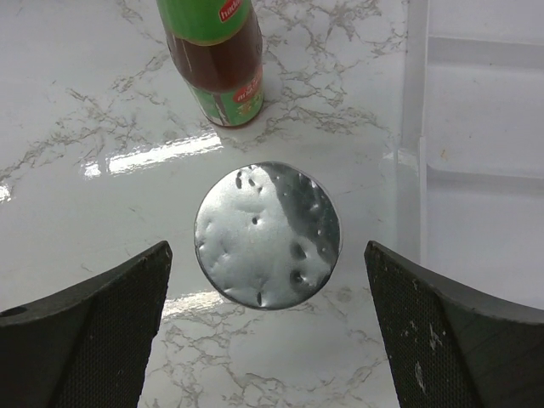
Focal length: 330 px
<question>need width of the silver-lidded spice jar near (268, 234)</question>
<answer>55 mm.</answer>
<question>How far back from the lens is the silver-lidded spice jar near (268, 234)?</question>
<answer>124 mm.</answer>
